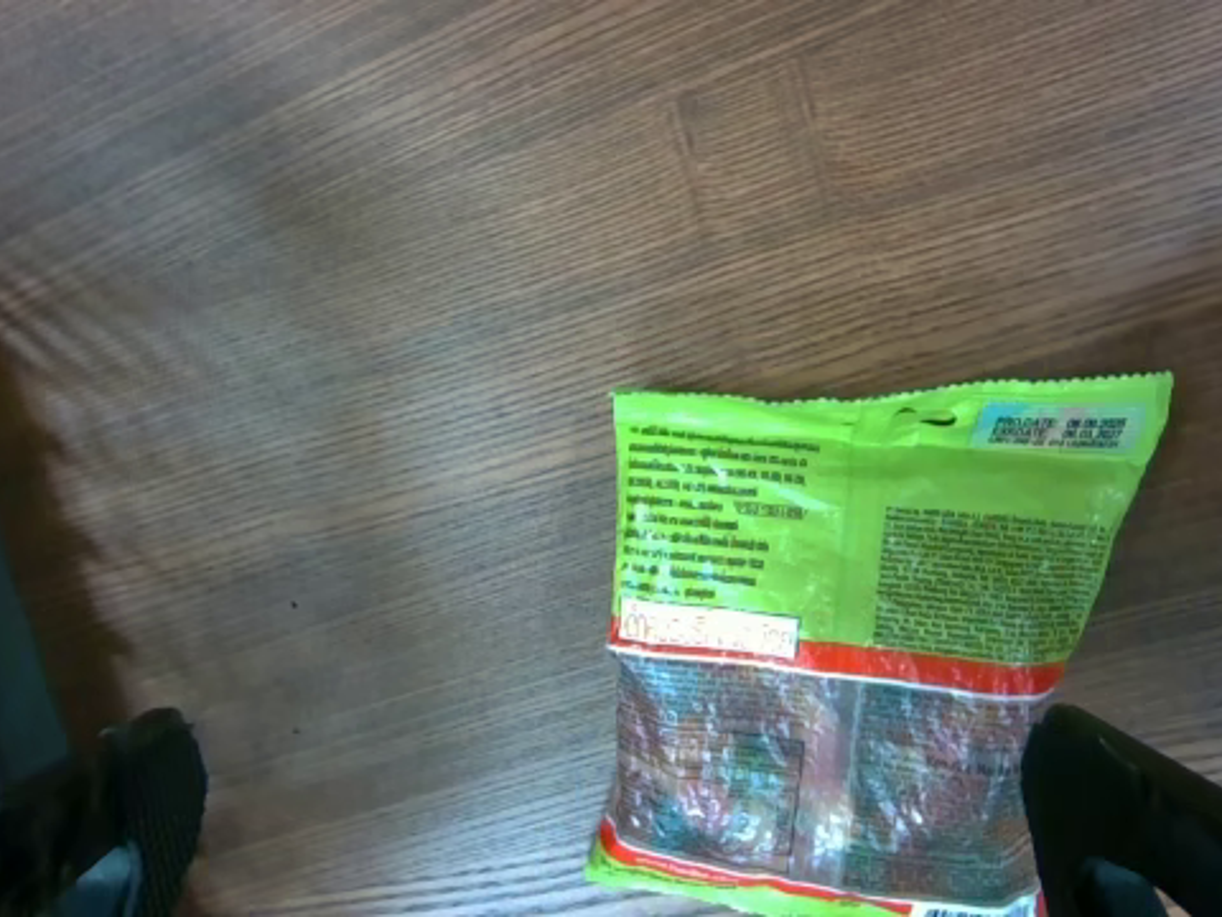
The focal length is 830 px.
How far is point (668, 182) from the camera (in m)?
0.244
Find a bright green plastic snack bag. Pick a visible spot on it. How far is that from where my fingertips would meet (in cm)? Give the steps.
Where the fingertips would meet: at (610, 753), depth ≈ 9.5 cm
Bright green plastic snack bag: at (866, 538), depth ≈ 22.1 cm
Forward = object depth - fingertip depth = 22.1 - 9.5 = 12.6 cm
Right of the fingertips ≈ 6.7 cm
Down from the fingertips ≈ -1.3 cm
Distance = √(forward² + right² + down²) = √(12.6² + 6.7² + (-1.3)²) = 14.3 cm
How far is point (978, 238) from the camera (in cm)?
23.4
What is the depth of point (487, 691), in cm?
27.2
